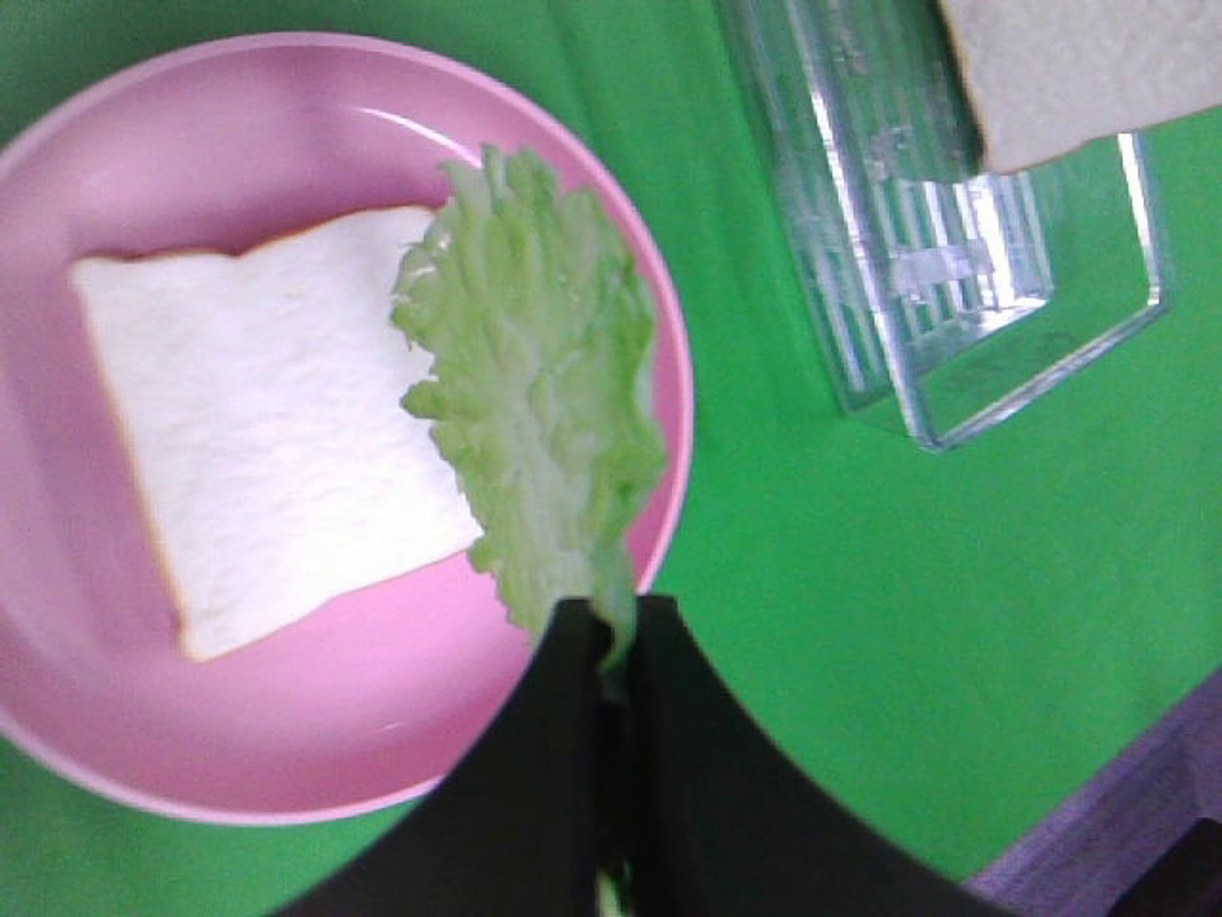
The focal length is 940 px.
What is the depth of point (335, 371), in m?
0.25
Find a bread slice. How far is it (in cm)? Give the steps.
Pixel: (270, 430)
Edge pixels: (252, 251), (353, 590)
Span in the image = sqrt((353 - 252)^2 + (590 - 251)^2) = 354 px
Real span ≈ 9.4 cm
Depth = focal length * real span / span in the image = 940 * 9.4 / 354 = 25.0 cm
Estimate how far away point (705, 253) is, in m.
0.33
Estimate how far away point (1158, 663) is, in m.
0.47
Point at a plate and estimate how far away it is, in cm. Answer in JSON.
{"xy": [193, 115], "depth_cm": 24.5}
